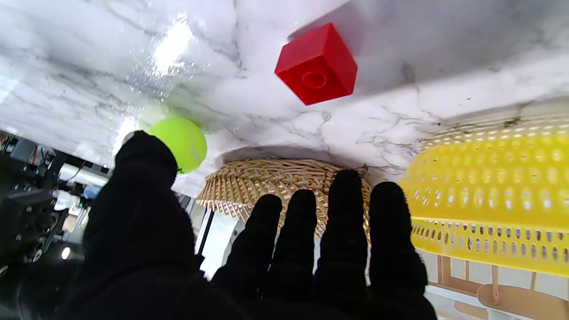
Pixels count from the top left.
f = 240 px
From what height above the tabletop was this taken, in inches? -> 4.4 inches
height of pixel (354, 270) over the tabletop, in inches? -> 4.3 inches
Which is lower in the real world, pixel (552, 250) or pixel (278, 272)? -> Pixel (552, 250)
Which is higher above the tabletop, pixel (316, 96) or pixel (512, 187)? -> Pixel (512, 187)
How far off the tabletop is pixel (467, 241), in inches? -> 2.1 inches
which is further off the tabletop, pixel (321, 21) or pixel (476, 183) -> Pixel (476, 183)
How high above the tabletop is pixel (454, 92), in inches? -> 0.0 inches
